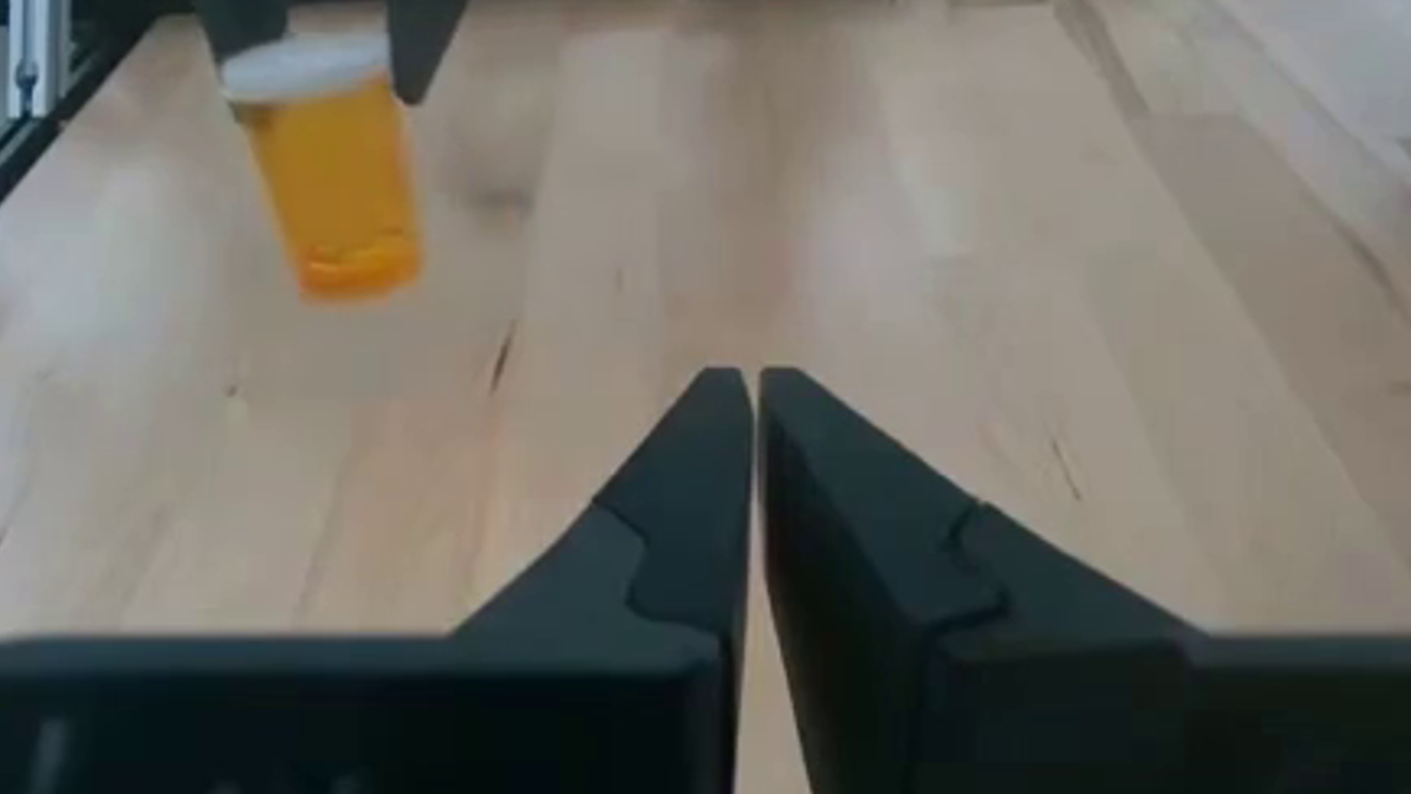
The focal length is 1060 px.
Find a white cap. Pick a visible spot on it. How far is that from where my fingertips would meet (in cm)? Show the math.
Where the fingertips would meet: pixel (765, 431), depth ≈ 10.9 cm
White cap: pixel (297, 69), depth ≈ 28.1 cm
Forward = object depth - fingertip depth = 28.1 - 10.9 = 17.2 cm
Right of the fingertips ≈ -10.8 cm
Down from the fingertips ≈ -6.7 cm
Distance = √(forward² + right² + down²) = √(17.2² + (-10.8)² + (-6.7)²) = 21.4 cm
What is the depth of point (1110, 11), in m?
0.491
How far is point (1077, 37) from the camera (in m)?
0.475
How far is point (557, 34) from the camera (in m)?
0.512
